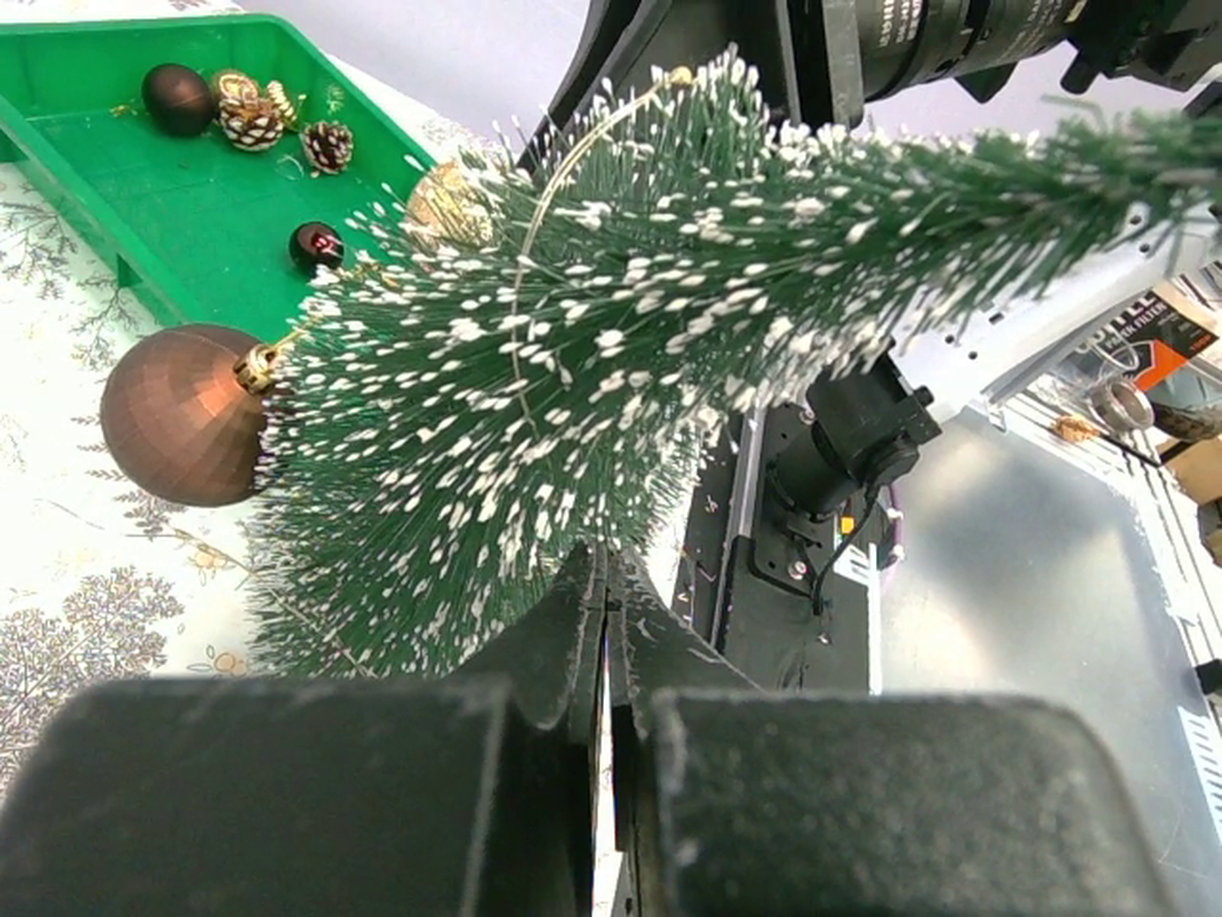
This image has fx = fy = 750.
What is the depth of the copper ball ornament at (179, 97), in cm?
56.5
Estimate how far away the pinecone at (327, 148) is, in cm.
58.2
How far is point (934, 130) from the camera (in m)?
0.71
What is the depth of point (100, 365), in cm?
43.8
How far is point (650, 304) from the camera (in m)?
0.12
